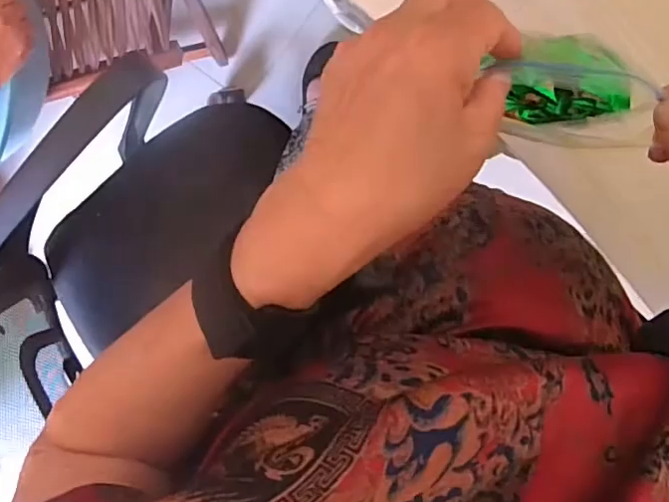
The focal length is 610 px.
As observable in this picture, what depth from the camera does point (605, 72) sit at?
297 millimetres

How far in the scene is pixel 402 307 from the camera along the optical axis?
321 millimetres

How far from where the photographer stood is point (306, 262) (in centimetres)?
23.8

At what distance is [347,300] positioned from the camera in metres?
0.33
